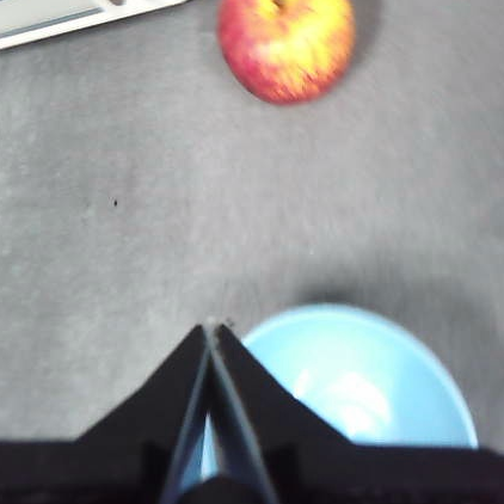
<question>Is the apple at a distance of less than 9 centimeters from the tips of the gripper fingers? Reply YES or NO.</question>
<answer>NO</answer>
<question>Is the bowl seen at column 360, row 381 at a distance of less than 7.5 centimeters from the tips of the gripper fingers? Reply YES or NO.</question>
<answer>NO</answer>
